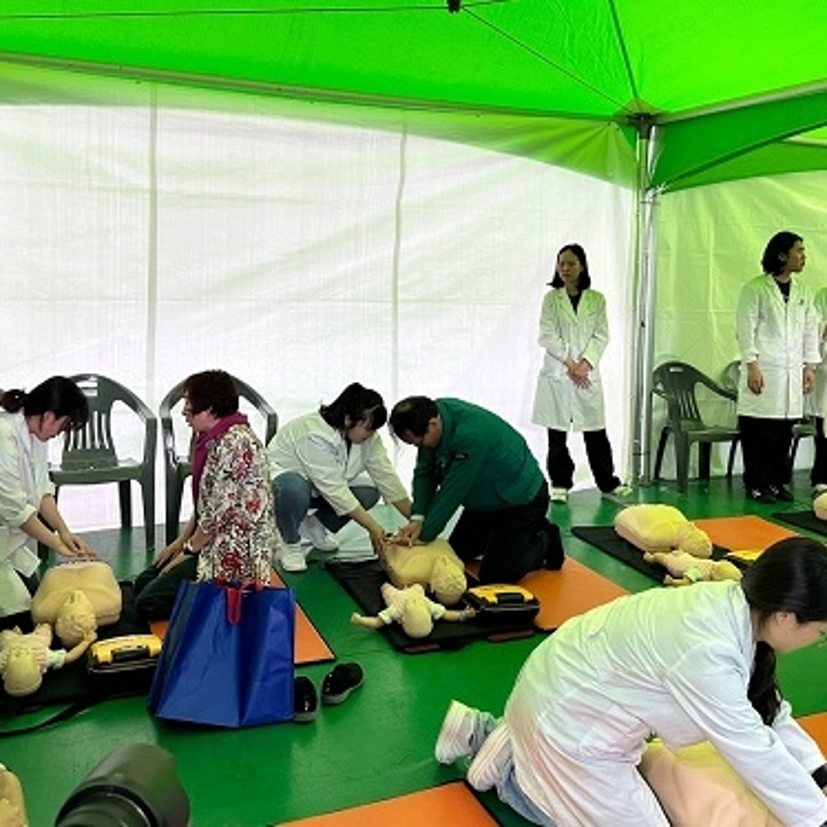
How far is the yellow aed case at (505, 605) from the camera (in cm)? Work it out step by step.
Edge pixels: (463, 602), (540, 603)
Real size across the line of sight ≈ 29.3 cm
Apparent size = √((540 − 463)² + (603 − 602)²) = 77 px
Focal length ≈ 920 px
Depth = focal length × real size / apparent size = 920 × 29.3 / 77 = 350.1 cm
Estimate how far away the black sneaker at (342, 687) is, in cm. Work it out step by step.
Edge pixels: (359, 664), (321, 703)
Real size across the line of sight ≈ 17.3 cm
Apparent size = √((359 − 321)² + (703 − 664)²) = 54 px
Depth = focal length × real size / apparent size = 920 × 17.3 / 54 = 294.7 cm
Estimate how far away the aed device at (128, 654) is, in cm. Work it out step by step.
Edge pixels: (86, 658), (162, 648)
Real size across the line of sight ≈ 24.0 cm
Apparent size = √((162 − 86)² + (658 − 648)²) = 77 px
Depth = focal length × real size / apparent size = 920 × 24.0 / 77 = 286.8 cm
